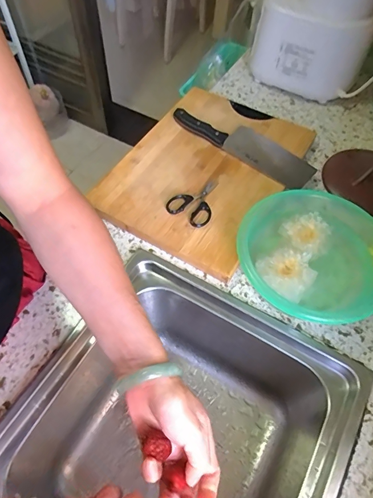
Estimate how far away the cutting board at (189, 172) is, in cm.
68.4
